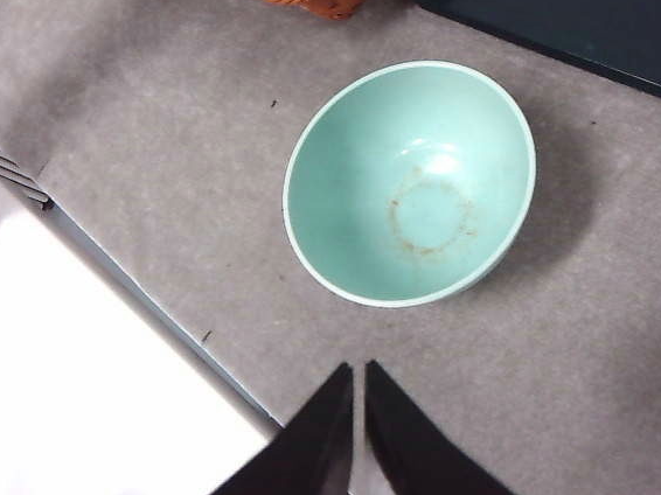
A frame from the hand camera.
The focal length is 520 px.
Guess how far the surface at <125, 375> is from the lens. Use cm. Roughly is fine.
Roughly 34 centimeters from the viewpoint.
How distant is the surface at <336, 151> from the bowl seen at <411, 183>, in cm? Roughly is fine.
5 centimeters
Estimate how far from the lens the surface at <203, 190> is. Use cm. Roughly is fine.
36 centimeters.
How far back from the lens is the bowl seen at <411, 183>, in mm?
Depth: 290 millimeters.
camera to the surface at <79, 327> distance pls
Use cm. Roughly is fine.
The surface at <79, 327> sits about 37 centimeters away.
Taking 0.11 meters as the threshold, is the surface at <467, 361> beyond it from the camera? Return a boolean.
true
